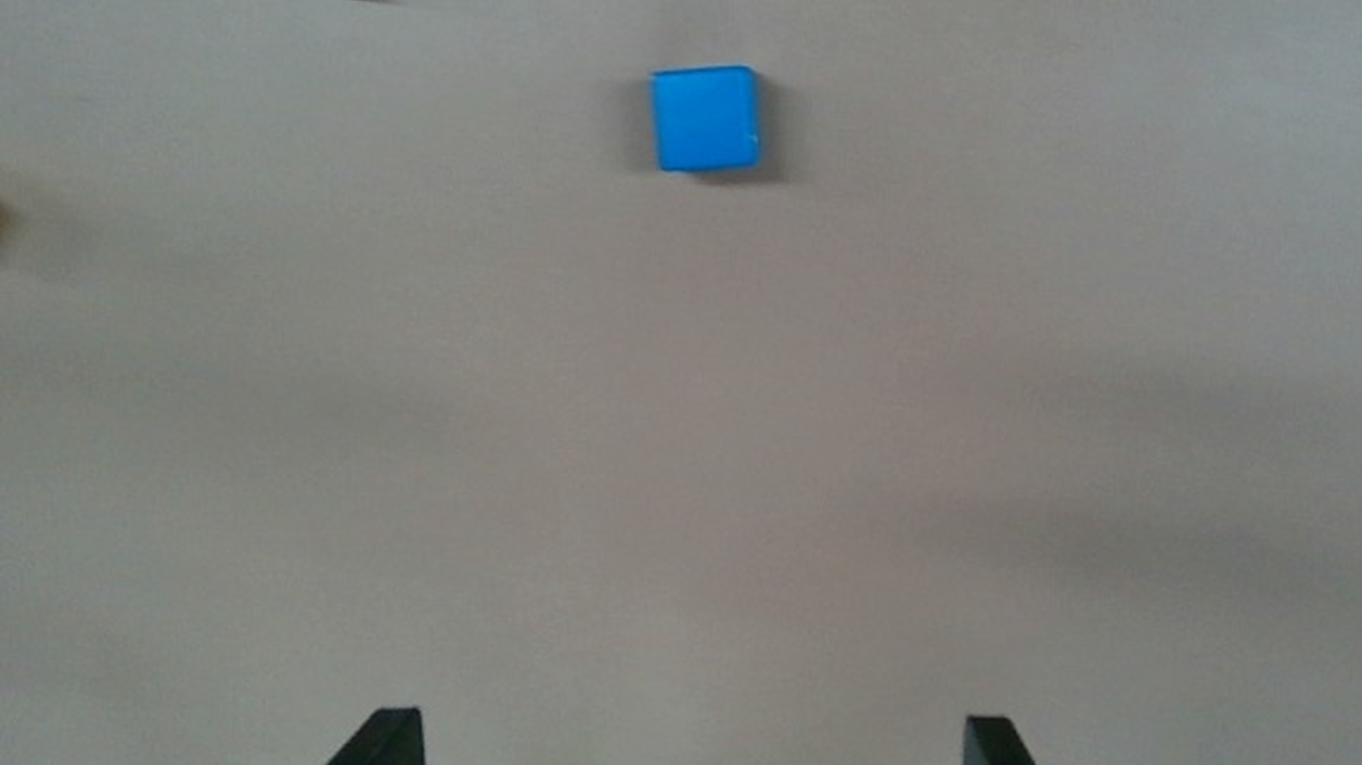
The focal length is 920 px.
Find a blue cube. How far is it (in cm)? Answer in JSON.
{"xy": [702, 103], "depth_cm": 46.6}
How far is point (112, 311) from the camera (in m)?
0.569
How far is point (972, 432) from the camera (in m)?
0.562
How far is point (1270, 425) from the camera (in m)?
0.549
